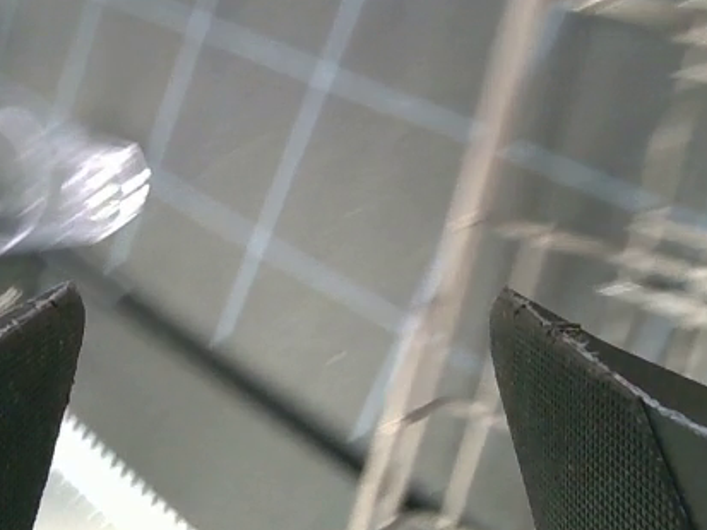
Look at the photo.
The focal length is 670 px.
Prompt: For pixel (9,204) and pixel (600,313), how much farther from the camera is the first?
[A] 10.9cm [B] 5.3cm [C] 22.4cm [D] 2.6cm
Response: [A]

Prompt: Which of pixel (581,243) and pixel (329,117) is at the greater distance from the camera?
[A] pixel (581,243) [B] pixel (329,117)
Response: [B]

Prompt: What's the distance from my viewpoint to pixel (148,296)?
[A] 45.5cm [B] 29.1cm
Response: [A]

Prompt: Camera-to-pixel (447,115) range?
[A] 35.0cm [B] 68.1cm [C] 132.6cm [D] 18.0cm
Response: [A]

Prompt: Depth of pixel (647,50) from the viewer?
[A] 30.5cm [B] 21.0cm [C] 44.4cm
Response: [A]

